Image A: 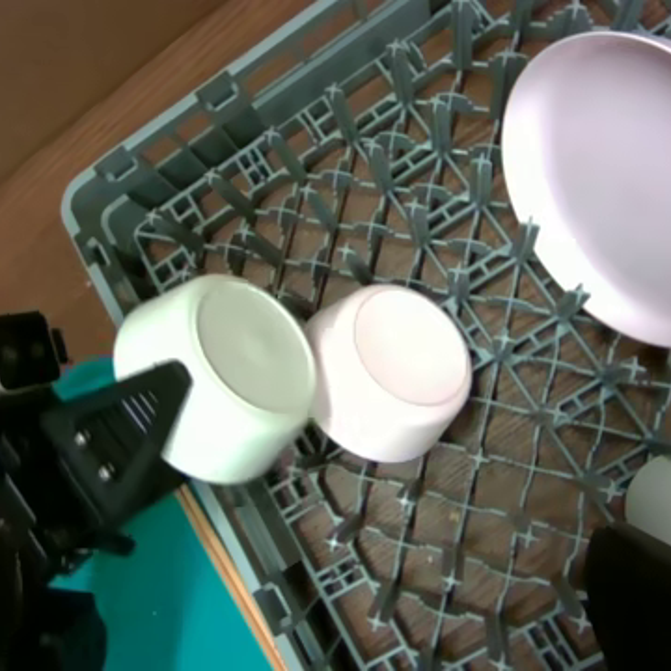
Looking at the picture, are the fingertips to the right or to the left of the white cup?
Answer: right
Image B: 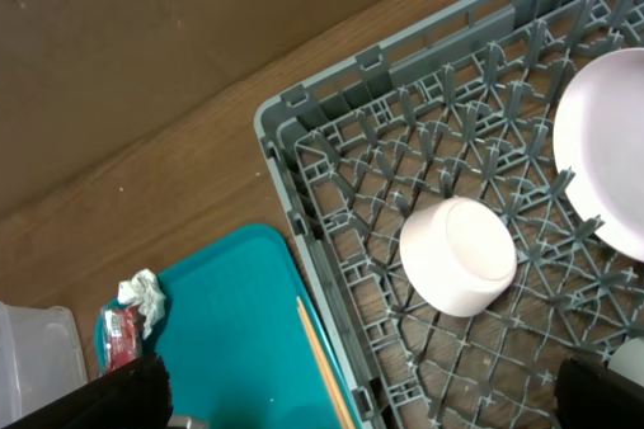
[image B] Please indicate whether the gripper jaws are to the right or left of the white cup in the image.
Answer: left
